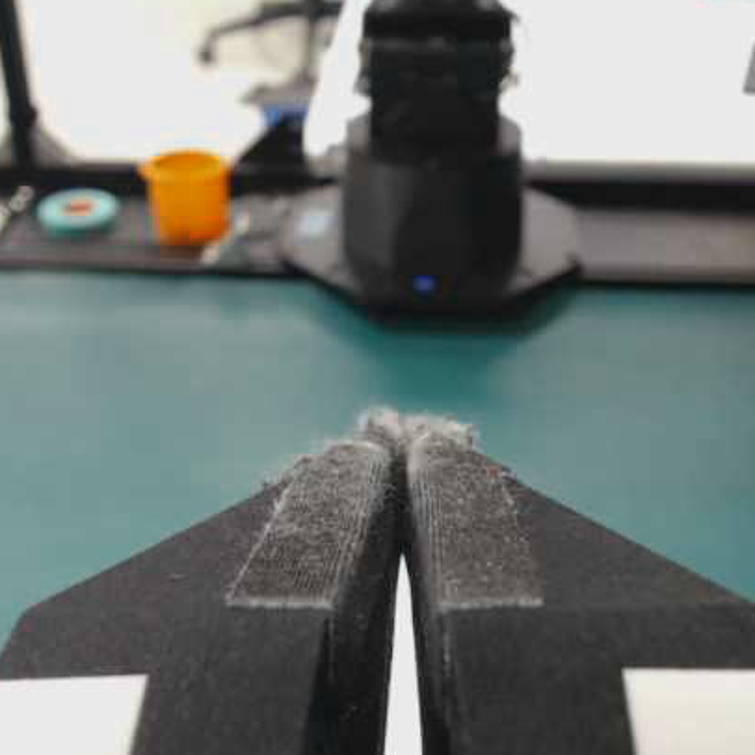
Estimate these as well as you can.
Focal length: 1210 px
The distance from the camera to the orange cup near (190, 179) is 85.2 centimetres.
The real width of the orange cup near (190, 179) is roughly 5.6 centimetres.
